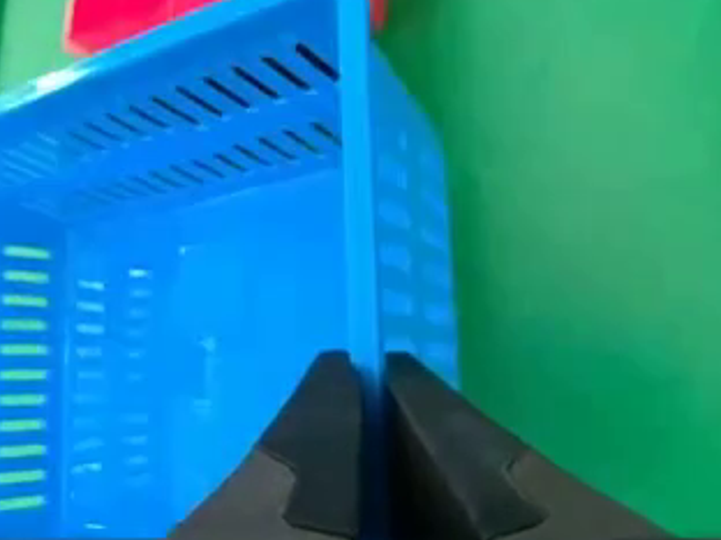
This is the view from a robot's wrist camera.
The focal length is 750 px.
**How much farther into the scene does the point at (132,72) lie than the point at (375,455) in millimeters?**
57 mm, approximately.

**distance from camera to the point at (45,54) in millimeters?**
Around 473 mm.

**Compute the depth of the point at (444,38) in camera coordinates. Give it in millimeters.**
Roughly 335 mm.

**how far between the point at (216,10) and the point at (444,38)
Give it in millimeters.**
~215 mm

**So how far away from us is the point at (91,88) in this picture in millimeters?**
The camera is 156 mm from the point at (91,88).

